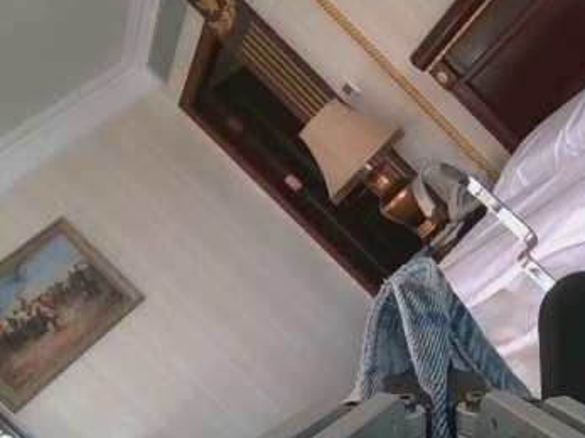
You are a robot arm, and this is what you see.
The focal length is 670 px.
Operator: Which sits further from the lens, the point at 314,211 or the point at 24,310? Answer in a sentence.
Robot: The farther one is the point at 314,211.
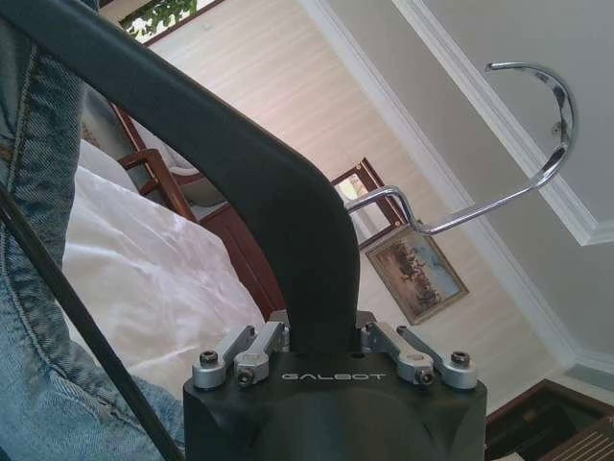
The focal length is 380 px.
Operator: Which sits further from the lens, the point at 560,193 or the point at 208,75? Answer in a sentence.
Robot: The farther one is the point at 208,75.
